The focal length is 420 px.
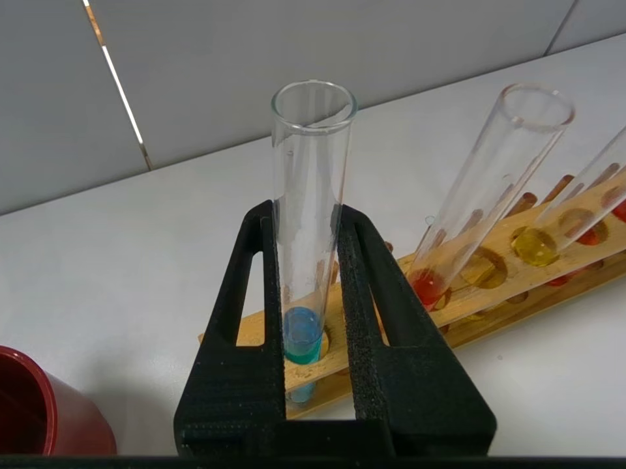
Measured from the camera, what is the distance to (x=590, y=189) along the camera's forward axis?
182 mm

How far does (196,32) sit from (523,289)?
0.24 metres

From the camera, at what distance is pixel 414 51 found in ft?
1.20

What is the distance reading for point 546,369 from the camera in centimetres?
27.4

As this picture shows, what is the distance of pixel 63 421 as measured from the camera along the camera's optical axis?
16.0 centimetres

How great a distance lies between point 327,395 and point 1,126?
10.62 inches

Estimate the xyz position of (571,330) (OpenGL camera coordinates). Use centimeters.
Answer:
(16.6, -6.2, -28.9)

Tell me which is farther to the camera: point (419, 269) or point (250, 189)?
point (250, 189)

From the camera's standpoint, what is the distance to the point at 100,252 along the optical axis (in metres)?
0.30

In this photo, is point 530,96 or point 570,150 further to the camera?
point 570,150

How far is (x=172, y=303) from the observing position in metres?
0.28

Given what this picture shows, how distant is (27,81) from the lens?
0.24 m

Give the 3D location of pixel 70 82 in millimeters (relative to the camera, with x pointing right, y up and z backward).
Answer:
(-157, 98, -255)

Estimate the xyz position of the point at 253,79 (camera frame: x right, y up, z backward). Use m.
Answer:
(-0.046, 0.119, -0.317)

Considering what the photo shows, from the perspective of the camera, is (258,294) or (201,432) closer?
(201,432)

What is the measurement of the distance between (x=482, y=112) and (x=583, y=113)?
89 mm

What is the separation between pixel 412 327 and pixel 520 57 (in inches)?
17.28

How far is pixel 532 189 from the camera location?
0.35 meters

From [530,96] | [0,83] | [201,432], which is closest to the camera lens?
[201,432]

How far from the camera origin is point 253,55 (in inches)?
11.82

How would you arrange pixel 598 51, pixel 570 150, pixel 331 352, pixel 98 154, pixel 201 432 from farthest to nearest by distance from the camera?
pixel 598 51 → pixel 570 150 → pixel 98 154 → pixel 331 352 → pixel 201 432

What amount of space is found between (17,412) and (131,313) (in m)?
0.09

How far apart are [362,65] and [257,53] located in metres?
0.10
